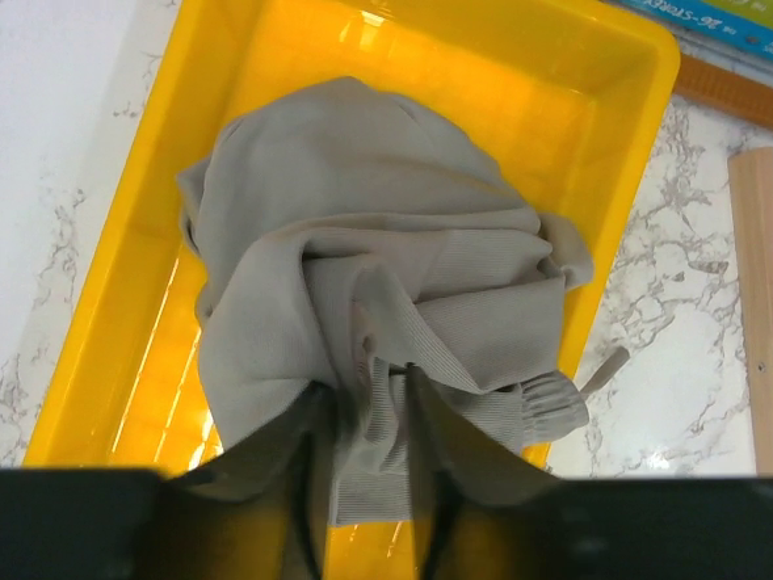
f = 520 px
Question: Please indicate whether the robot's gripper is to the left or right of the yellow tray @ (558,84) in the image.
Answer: Left.

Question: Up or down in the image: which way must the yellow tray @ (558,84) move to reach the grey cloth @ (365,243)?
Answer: Down.

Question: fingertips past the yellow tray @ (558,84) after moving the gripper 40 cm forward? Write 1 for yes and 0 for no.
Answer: 1

